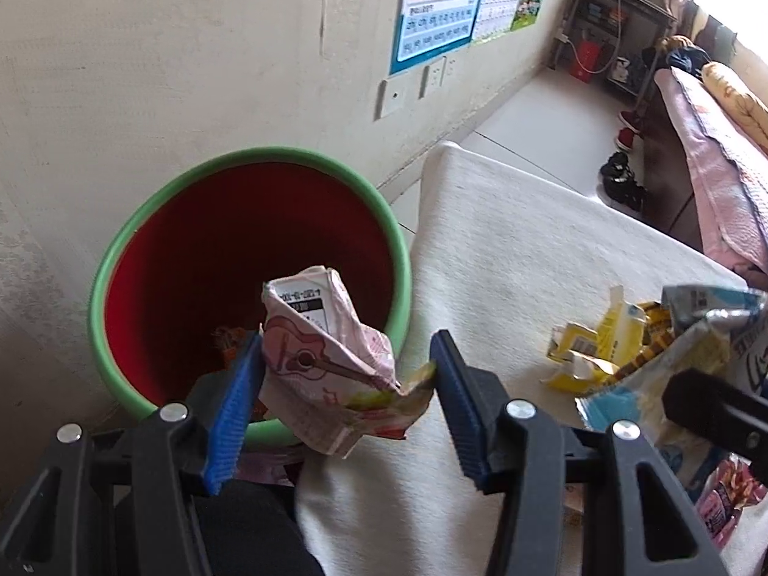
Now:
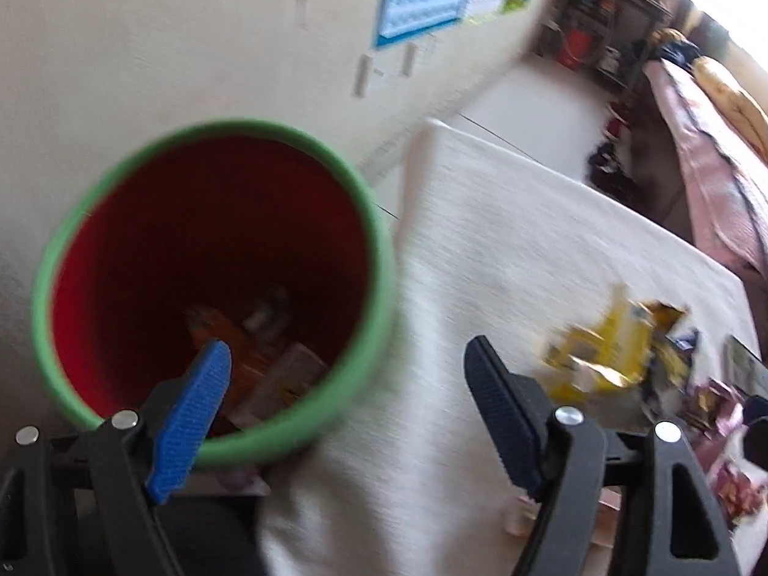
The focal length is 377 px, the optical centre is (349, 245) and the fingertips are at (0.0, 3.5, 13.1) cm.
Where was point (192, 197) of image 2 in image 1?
[228, 217]
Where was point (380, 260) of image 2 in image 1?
[399, 269]
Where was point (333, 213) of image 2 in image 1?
[358, 229]
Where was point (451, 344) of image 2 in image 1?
[464, 342]
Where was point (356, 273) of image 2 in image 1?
[379, 281]
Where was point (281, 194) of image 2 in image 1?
[311, 213]
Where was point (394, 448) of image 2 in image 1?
[414, 430]
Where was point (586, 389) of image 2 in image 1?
[584, 379]
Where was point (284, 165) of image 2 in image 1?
[314, 188]
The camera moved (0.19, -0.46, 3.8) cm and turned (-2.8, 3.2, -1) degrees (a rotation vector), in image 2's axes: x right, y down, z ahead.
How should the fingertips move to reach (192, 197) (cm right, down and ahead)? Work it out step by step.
In image 1: (228, 217)
Lens distortion: too large to triangulate
Estimated depth: about 30.3 cm
Right of the camera: about -13.5 cm
Down from the camera: about -4.1 cm
Offset = (right, down, depth) - fingertips = (-13.5, -4.1, 30.3) - (0.0, 3.5, 13.1) = (-13.5, -7.6, 17.2) cm
Between the fingers? no
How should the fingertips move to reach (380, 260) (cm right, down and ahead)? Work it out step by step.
In image 1: (399, 269)
Lens distortion: too large to triangulate
Estimated depth: about 21.6 cm
Right of the camera = (x - centre x) * depth / focal length = (380 - 349) * 21.6 / 377 = 1.8 cm
Down from the camera = (y - centre y) * depth / focal length = (260 - 245) * 21.6 / 377 = 0.9 cm
Offset = (right, down, depth) - fingertips = (1.8, 0.9, 21.6) - (0.0, 3.5, 13.1) = (1.8, -2.6, 8.5) cm
Between the fingers? no
